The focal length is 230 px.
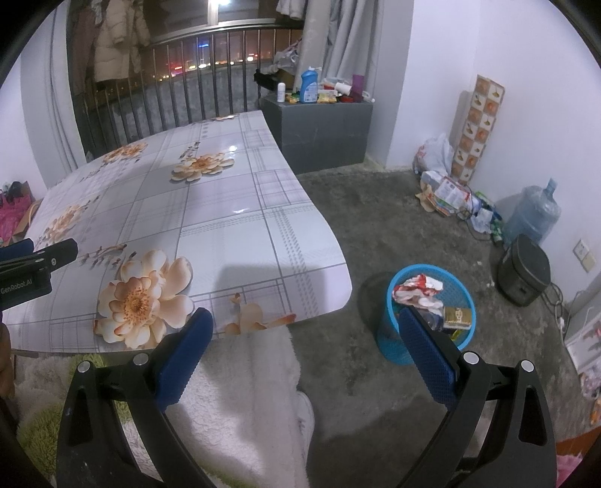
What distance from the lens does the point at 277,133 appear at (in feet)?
3.49

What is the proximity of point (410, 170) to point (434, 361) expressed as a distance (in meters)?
1.59

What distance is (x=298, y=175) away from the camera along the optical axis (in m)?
1.24

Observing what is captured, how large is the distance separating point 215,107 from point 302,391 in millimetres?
2642

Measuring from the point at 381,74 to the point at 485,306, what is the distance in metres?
1.38

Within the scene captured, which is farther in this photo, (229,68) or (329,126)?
(229,68)

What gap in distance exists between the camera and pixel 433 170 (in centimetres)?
123.4

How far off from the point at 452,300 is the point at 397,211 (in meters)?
0.63

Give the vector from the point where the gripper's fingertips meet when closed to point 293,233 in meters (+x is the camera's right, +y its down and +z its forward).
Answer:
(-0.018, -0.056, 0.137)

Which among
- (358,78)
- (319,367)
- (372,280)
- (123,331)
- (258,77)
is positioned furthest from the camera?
(258,77)

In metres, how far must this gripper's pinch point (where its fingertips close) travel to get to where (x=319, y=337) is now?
0.56

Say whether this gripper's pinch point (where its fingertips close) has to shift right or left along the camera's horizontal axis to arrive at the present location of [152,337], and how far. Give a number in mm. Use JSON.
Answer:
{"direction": "left", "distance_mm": 141}

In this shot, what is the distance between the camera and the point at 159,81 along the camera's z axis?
61.51 inches

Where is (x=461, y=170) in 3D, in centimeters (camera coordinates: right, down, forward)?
(102.2, -52.8, 123.0)

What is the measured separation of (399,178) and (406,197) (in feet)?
0.67

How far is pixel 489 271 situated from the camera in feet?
2.81

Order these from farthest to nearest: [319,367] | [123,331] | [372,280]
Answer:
[372,280]
[319,367]
[123,331]

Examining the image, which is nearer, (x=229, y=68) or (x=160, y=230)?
(x=160, y=230)

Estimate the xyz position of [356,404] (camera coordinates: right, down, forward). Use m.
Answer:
(0.131, 0.416, 0.513)

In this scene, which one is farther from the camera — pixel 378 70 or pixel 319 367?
pixel 378 70

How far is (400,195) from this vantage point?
46.63 inches

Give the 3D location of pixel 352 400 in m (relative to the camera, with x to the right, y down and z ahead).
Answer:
(0.123, 0.406, 0.522)

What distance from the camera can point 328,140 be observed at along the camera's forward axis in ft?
3.84

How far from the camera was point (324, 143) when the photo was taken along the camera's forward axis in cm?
117.1

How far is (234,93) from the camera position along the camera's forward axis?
6.537 ft

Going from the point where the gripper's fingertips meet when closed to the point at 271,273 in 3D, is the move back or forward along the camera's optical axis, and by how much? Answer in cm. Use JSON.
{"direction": "forward", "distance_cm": 9.6}

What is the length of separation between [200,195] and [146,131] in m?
2.57
